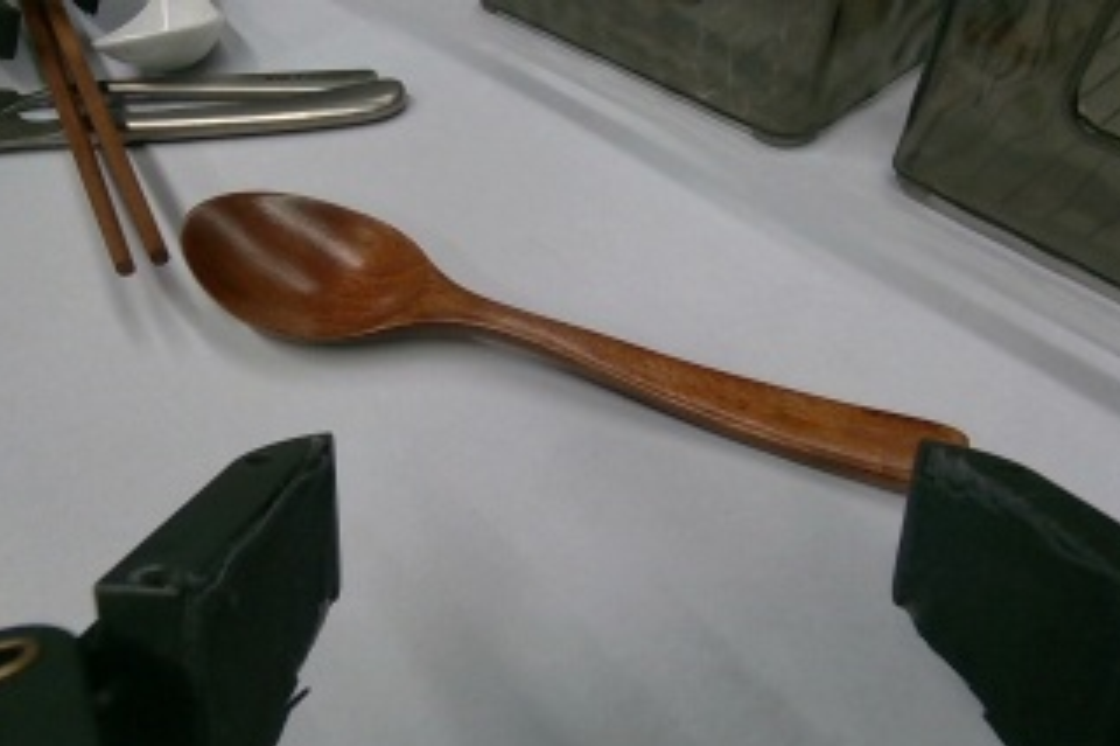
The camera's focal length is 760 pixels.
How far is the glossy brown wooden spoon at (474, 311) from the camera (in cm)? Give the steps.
Actual span ≈ 17.8 cm
Edges: (184, 239), (965, 435)
Span in the image = √((965 - 184)² + (435 - 239)²) = 805 px
Distance from the camera = focal length × actual span / span in the image = 760 × 17.8 / 805 = 16.8 cm
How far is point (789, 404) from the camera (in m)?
0.154
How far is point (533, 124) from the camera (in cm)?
23.4
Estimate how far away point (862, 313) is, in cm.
17.4
